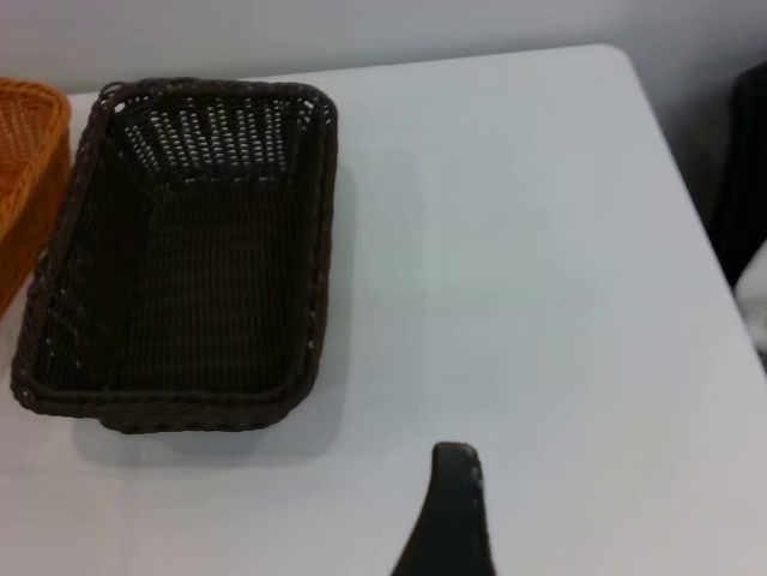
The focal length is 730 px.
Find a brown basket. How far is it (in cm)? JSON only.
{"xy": [174, 317], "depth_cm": 60.0}
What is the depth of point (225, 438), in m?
0.544
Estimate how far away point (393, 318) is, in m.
0.590
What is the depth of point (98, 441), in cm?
54.9
